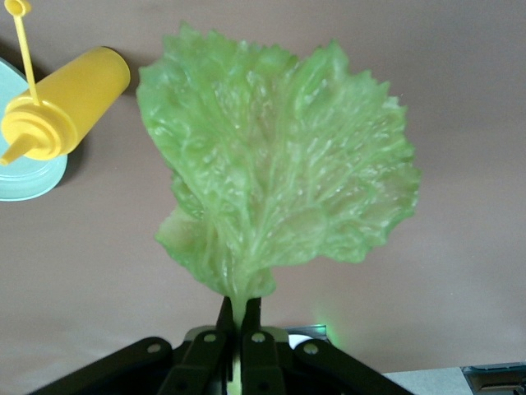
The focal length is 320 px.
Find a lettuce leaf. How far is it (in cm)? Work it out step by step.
Position in the image: (275, 185)
Endpoints: (172, 179), (413, 147)
Apparent size = √((413 − 172)² + (179 − 147)²) = 243 px
Actual size ≈ 10.0 cm
Distance = focal length × actual size / apparent size = 320 × 10.0 / 243 = 13.2 cm
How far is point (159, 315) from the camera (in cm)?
62.3
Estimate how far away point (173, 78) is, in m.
0.128
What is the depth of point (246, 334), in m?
0.119
